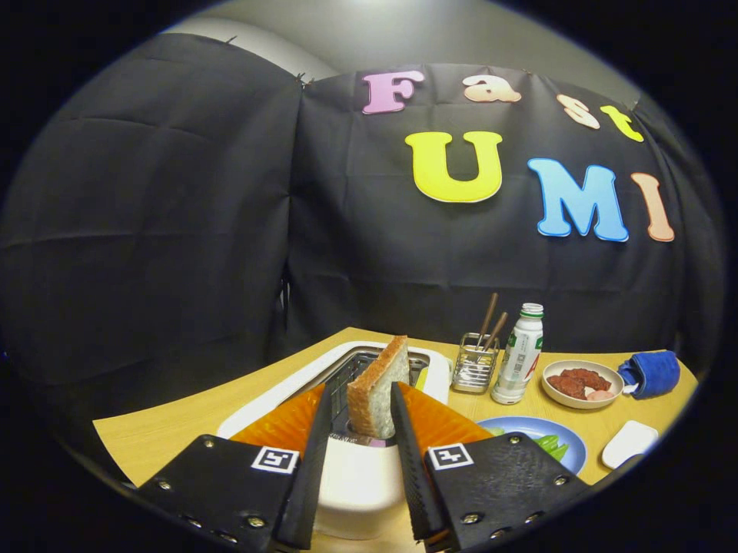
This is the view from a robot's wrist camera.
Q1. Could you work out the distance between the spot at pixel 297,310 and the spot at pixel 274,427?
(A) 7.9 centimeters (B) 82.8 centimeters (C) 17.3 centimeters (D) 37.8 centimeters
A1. B

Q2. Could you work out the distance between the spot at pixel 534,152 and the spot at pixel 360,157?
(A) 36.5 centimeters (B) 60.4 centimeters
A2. B

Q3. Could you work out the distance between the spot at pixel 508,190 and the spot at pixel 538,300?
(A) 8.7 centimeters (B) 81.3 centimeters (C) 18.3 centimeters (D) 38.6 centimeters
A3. D

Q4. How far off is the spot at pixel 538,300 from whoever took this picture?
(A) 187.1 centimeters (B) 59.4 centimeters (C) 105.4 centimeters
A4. B

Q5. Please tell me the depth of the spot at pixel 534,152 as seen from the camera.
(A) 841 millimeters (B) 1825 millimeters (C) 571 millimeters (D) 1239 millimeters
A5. C

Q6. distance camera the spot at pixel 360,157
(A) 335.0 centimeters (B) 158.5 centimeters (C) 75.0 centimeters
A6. C

